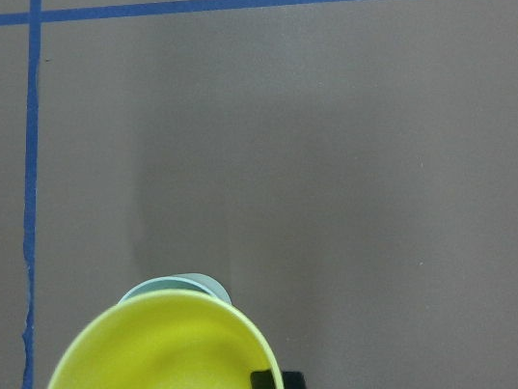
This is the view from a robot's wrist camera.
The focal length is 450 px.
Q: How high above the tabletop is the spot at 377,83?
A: 0 centimeters
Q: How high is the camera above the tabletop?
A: 34 centimeters
